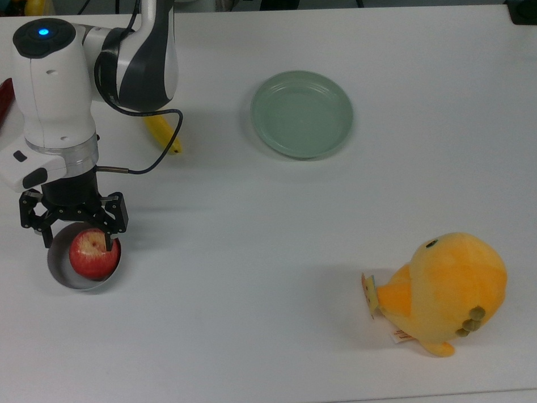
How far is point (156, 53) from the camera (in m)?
0.625
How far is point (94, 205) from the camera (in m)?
0.722
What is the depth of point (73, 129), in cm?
61.1
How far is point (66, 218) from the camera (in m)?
0.738
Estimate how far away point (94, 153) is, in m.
0.663
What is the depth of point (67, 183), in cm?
66.1
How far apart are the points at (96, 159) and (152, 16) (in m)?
0.196
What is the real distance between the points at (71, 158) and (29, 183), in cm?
5.8
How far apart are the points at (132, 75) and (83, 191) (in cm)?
17.2
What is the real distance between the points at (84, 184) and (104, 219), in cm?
10.1
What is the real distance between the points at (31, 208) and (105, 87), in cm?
21.6
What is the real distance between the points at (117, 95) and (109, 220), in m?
0.207
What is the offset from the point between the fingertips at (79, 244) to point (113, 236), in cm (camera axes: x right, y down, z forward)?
5.7, -1.5, -2.3
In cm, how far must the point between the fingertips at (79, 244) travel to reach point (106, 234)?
6.4
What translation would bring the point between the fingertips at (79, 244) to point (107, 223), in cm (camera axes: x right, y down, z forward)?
4.9, -3.5, -2.4
